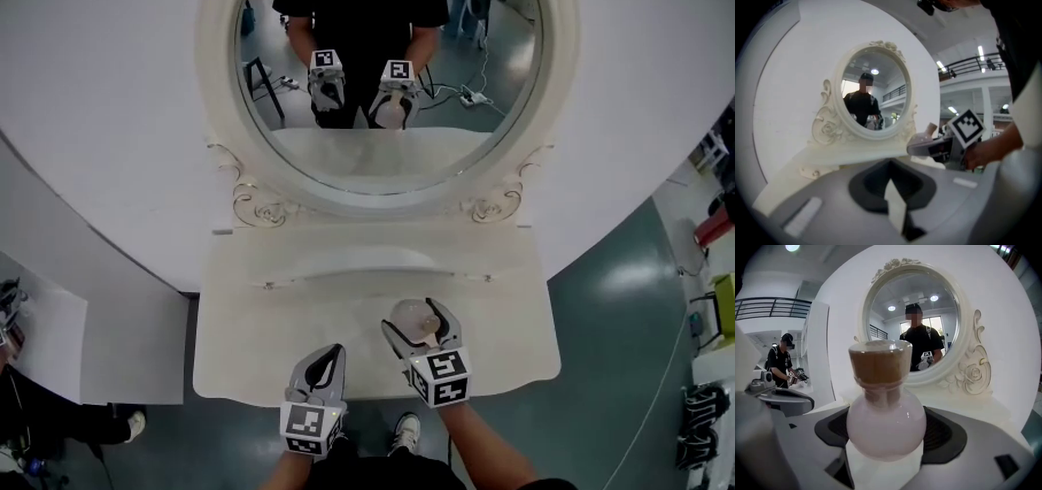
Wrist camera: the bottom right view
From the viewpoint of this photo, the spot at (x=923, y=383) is 275 mm away.
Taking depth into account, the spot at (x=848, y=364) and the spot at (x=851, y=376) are 90 mm apart.
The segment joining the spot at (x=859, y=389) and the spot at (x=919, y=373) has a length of 370 mm.
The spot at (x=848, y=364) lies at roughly 520 mm from the camera.
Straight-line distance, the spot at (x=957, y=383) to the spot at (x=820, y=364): 1155 mm.
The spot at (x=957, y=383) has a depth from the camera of 221 mm.
